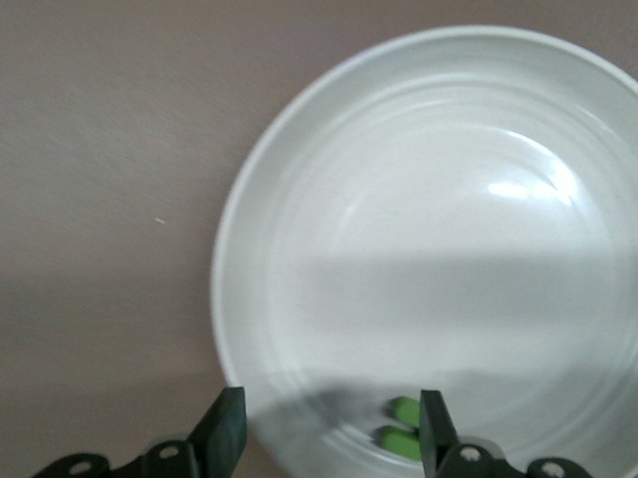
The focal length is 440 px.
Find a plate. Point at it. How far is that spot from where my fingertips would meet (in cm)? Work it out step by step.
Where the fingertips would meet: pixel (334, 410), depth ~ 16.4 cm
Plate: pixel (475, 217), depth ~ 18.4 cm
Forward = object depth - fingertip depth = 18.4 - 16.4 = 2.0 cm
Right of the fingertips ~ 5.8 cm
Down from the fingertips ~ -7.5 cm
Straight-line distance = sqrt(forward**2 + right**2 + down**2) = sqrt(2.0**2 + 5.8**2 + (-7.5)**2) = 9.7 cm
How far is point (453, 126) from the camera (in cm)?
17.8
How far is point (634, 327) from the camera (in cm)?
18.6
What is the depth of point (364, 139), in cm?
17.5
